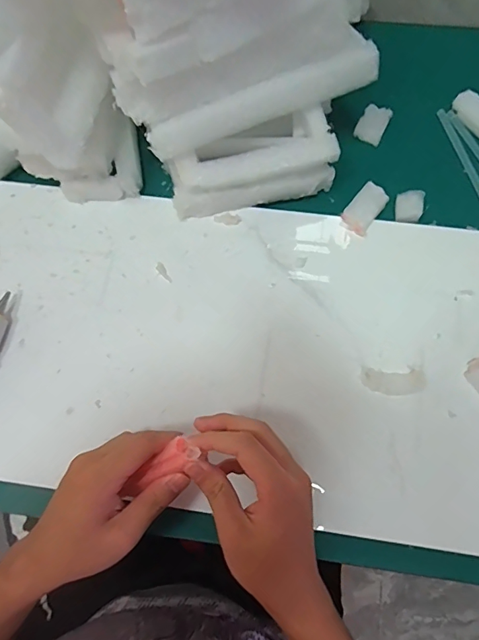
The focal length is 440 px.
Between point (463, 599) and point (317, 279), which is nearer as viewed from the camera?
point (317, 279)

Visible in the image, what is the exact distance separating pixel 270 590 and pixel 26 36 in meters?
0.411

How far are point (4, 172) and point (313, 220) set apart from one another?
0.330 meters

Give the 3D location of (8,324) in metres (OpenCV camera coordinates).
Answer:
(-0.220, 0.005, 0.434)

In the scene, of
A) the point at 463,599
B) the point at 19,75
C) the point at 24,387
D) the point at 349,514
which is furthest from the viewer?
the point at 463,599

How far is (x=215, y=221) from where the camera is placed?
45.6 centimetres

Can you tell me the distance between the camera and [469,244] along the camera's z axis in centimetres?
42.8

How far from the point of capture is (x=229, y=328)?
42.9 centimetres

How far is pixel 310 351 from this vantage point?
412mm

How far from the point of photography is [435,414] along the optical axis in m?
0.380

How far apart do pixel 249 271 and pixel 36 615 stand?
43.6 centimetres

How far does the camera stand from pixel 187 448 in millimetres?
307

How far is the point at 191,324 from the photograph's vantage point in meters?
0.435

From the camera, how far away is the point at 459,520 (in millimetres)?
355

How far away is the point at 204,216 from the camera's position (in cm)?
45.7

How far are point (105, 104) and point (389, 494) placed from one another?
44.2 centimetres

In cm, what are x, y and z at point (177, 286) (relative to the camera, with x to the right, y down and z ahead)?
(-6.1, -3.2, 44.5)

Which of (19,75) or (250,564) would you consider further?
(19,75)

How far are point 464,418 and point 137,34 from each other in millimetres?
393

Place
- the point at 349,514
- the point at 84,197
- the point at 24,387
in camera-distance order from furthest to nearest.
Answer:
the point at 84,197, the point at 24,387, the point at 349,514

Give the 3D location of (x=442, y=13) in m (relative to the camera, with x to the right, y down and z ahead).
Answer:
(0.237, -0.356, 0.517)

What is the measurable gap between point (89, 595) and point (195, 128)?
0.508 m

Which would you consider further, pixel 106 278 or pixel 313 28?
pixel 106 278
